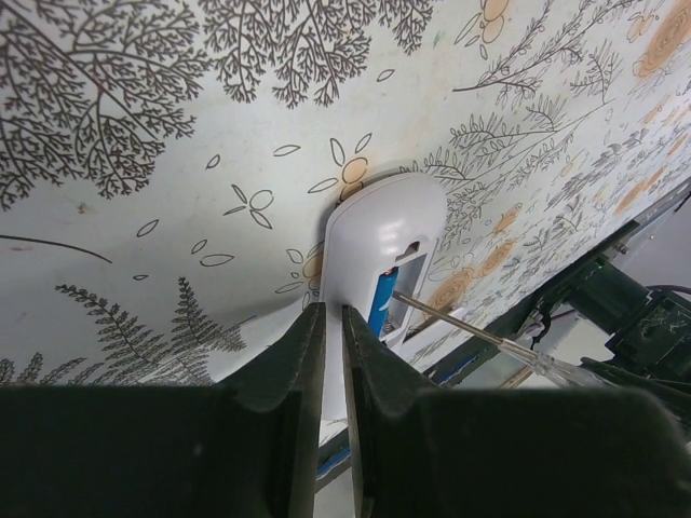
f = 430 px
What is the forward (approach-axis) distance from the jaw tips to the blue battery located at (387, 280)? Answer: 0.7 centimetres.
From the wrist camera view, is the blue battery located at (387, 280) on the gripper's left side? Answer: no
